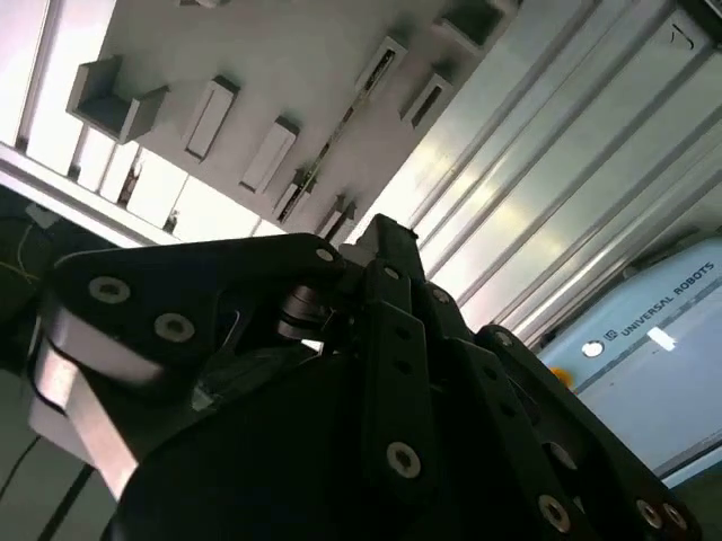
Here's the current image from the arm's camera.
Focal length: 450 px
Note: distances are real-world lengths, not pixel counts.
The Euclidean distance from the point at (151,177) to the point at (280,264) measures 282 millimeters.
Looking through the camera, the point at (417,154) is about 321 millimeters away.
Judging by eye, the point at (299,422) is 73 millimeters from the camera.
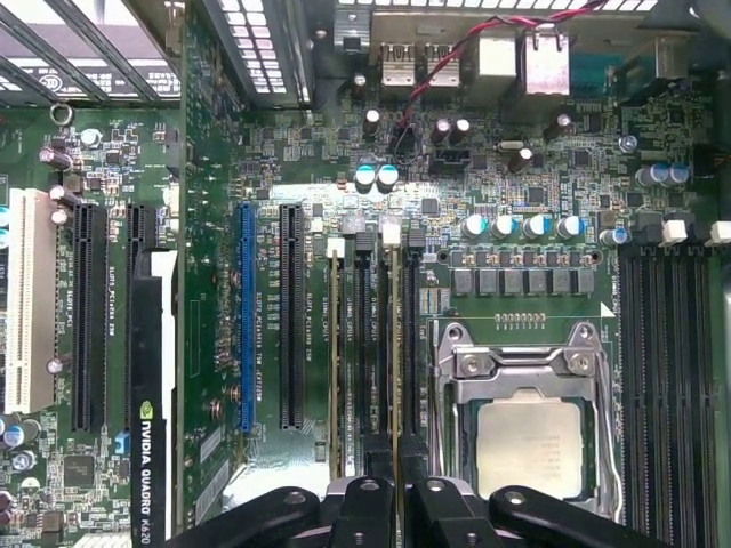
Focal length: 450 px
The Euclidean distance from the point at (604,256) to the point at (157,120) measures 199 millimeters.
Looking through the camera, the point at (604,256) is about 194 millimeters away.
Judging by eye, the point at (637,361) is 191 millimeters from the camera.
